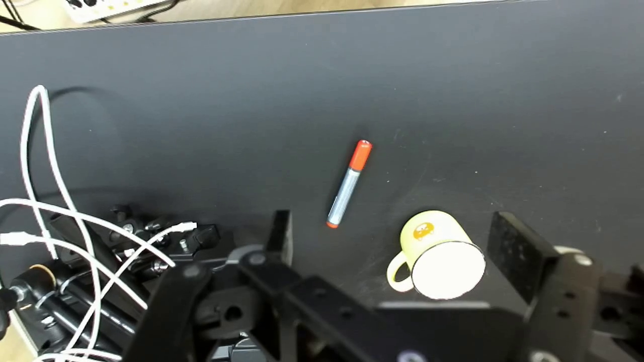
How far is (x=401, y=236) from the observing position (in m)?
0.53

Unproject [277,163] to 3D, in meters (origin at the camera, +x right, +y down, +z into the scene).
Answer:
(-0.060, -0.025, 0.483)

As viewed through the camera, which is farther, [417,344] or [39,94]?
[39,94]

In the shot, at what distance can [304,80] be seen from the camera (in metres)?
0.44

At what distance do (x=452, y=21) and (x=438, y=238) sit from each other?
10.10 inches

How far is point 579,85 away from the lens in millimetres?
458

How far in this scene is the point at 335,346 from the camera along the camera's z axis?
0.258 feet

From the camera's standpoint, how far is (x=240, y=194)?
50.0 cm

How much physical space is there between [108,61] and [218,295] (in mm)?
410

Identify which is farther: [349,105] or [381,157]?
[381,157]

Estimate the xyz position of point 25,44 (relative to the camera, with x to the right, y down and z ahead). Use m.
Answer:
(-0.326, -0.151, 0.404)

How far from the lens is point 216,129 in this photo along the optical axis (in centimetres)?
45.8

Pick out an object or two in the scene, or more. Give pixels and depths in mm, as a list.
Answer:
- marker [348, 184]: 482 mm

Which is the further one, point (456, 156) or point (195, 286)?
point (456, 156)

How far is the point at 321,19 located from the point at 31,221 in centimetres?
46.3

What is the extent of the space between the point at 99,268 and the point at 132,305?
0.07 metres

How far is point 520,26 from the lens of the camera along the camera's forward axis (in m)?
0.42

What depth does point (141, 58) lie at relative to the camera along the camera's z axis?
1.369 feet
